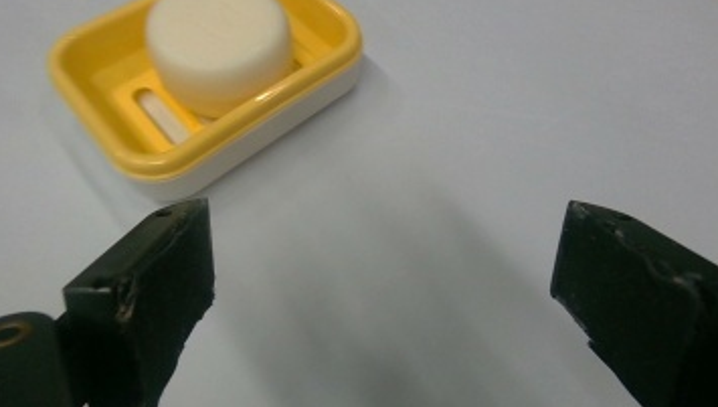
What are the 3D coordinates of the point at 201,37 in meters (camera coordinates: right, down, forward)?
(-0.068, -0.072, 0.186)

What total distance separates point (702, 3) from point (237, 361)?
36.7 cm

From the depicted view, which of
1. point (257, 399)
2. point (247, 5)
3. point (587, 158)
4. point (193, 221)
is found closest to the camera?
point (193, 221)

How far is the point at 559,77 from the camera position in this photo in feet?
0.86

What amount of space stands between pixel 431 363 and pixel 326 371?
0.04 metres

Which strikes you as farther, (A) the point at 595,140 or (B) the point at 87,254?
(A) the point at 595,140

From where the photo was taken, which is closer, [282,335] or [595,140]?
[282,335]

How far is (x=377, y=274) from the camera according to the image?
196mm

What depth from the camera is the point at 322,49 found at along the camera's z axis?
0.23 metres

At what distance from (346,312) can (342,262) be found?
0.074ft

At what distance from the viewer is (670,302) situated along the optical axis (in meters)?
0.07

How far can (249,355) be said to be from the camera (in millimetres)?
175

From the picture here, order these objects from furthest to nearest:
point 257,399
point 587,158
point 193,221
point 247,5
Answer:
1. point 587,158
2. point 247,5
3. point 257,399
4. point 193,221

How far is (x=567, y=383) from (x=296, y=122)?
164 millimetres

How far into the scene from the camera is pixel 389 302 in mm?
191

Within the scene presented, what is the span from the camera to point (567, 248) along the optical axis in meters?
0.09

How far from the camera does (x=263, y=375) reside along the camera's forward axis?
172mm

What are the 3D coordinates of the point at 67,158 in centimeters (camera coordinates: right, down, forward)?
(-14.2, -2.2, 20.7)

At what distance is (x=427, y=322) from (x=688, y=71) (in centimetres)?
23.1

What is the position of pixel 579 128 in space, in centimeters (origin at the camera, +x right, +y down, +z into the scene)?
(12.0, -4.1, 24.5)

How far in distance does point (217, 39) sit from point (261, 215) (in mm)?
80

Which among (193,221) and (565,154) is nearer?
(193,221)

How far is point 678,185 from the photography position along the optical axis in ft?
0.77
